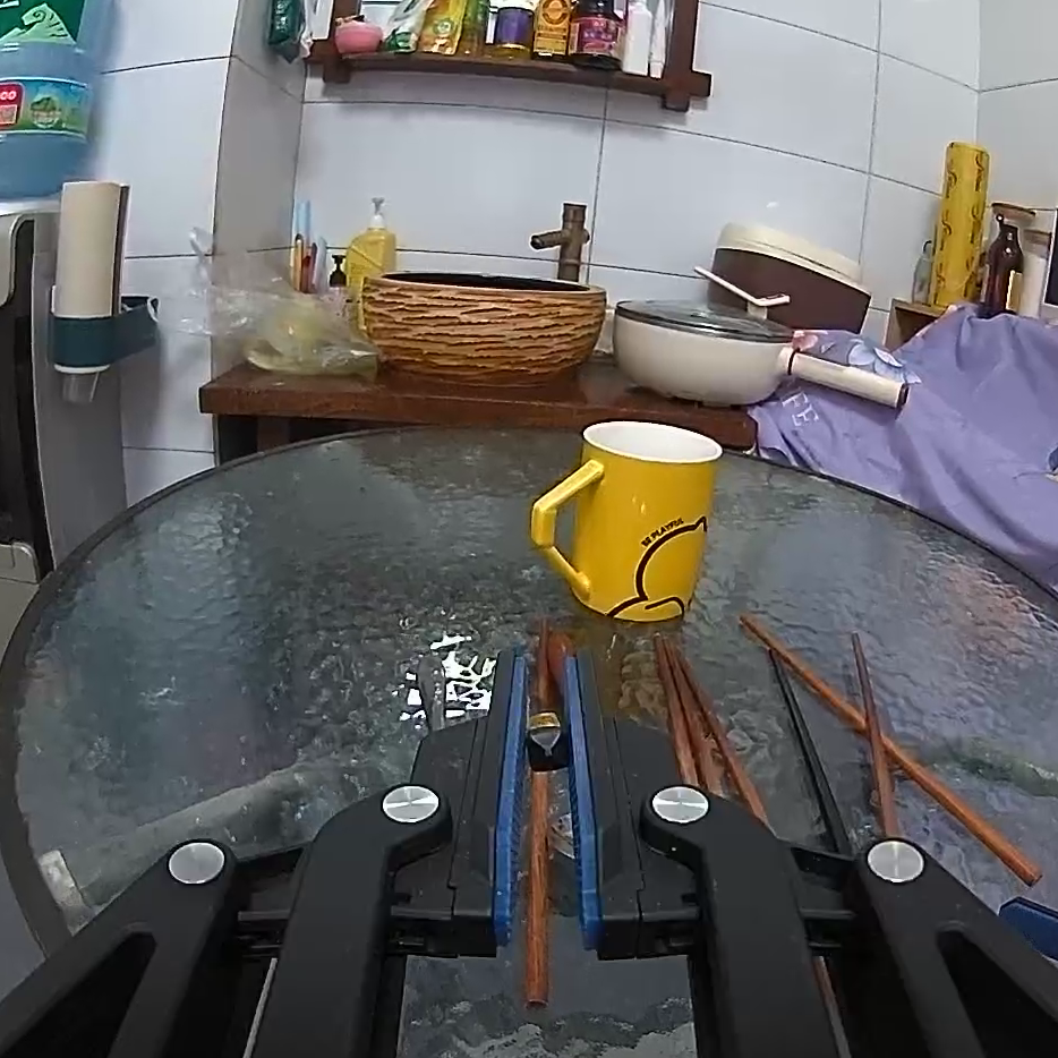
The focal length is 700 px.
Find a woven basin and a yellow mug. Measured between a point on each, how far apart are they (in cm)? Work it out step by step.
Woven basin: at (484, 329), depth ≈ 93.2 cm
Yellow mug: at (641, 487), depth ≈ 39.2 cm
Gap across the image ≈ 26.1 cm
Depth gap = 93.2 − 39.2 = 54.0 cm
Total distance = √(gap across the image² + depth gap²) = √(26.1² + 54.0²) = 60.0 cm
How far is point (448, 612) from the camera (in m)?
0.41
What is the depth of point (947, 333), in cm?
116.3
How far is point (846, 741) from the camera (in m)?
0.32
